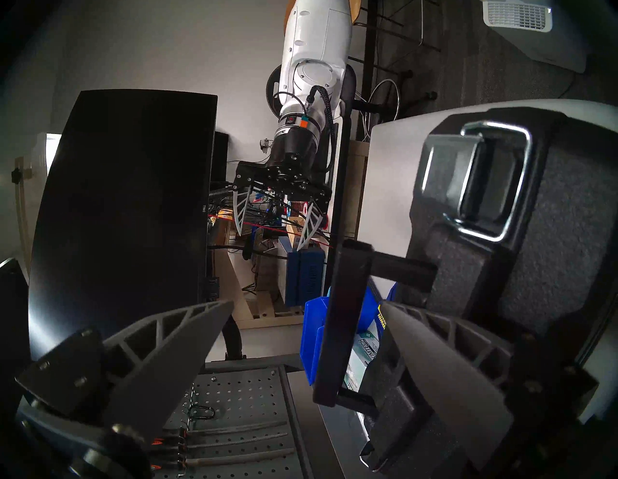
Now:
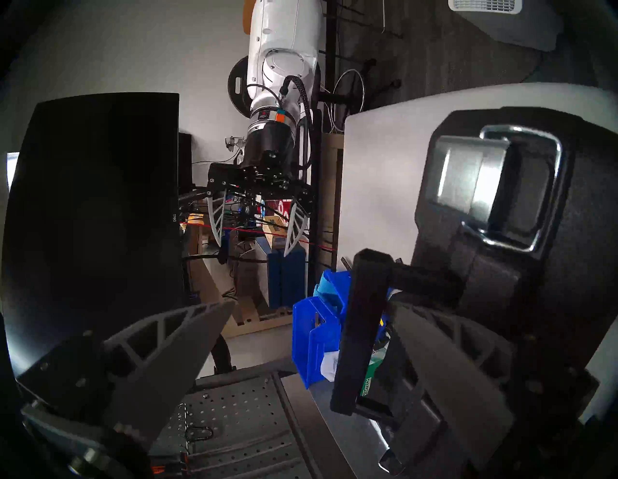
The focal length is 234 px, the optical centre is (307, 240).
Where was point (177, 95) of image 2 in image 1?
[215, 97]
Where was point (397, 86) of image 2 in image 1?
[433, 98]
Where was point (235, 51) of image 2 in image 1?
[276, 57]
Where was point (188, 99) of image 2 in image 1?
[228, 101]
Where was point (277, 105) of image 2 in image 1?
[303, 112]
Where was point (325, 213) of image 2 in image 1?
[349, 219]
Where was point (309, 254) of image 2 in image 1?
[328, 256]
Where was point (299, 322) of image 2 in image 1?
[310, 319]
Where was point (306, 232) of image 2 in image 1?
[327, 235]
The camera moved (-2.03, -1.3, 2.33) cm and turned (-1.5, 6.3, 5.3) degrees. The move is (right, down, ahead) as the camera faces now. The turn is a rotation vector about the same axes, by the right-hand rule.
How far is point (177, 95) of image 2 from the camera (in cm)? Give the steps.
Same point in image 1: (215, 97)
Lens distortion: too large to triangulate
Estimated depth ≈ 47.3 cm
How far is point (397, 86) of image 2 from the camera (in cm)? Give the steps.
Same point in image 1: (433, 98)
Lens distortion: too large to triangulate
Estimated depth ≈ 137.2 cm
